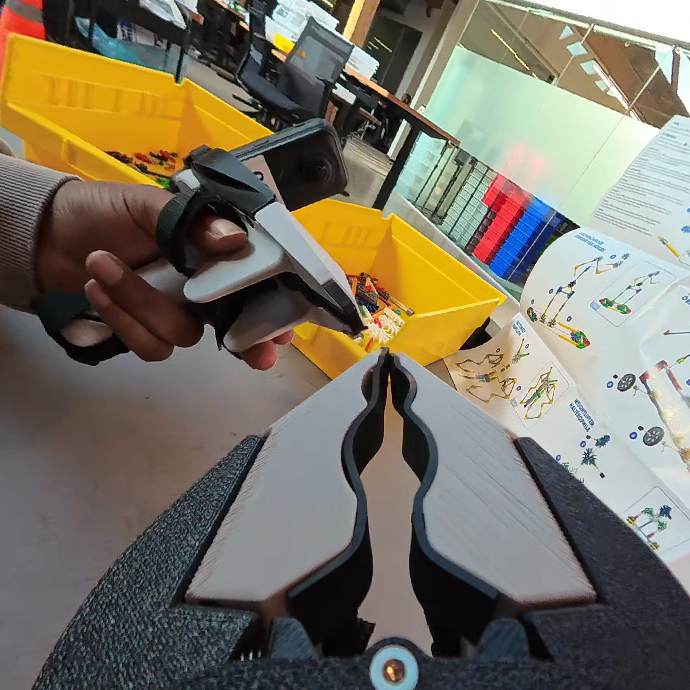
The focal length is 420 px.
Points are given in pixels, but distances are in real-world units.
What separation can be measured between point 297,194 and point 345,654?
28.1cm

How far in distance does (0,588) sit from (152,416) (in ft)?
0.39

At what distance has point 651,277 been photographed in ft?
1.30

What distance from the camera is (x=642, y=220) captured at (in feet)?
1.46

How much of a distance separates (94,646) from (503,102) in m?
6.21

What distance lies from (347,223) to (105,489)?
0.43 meters

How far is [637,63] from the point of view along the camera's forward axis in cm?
406.0

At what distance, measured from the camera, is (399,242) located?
0.64 meters

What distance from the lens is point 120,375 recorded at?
0.30 m

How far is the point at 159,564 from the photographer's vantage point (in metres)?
0.07

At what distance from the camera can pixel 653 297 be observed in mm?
383

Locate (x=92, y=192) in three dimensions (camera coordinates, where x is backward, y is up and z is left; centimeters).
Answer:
(-24.5, 7.4, 12.4)

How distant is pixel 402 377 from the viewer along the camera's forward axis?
0.396 feet

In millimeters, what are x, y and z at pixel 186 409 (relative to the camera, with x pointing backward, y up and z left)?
(-301, -47, 105)

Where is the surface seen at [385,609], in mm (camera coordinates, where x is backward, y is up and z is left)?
(-229, -156, -25)

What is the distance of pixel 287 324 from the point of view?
0.22m
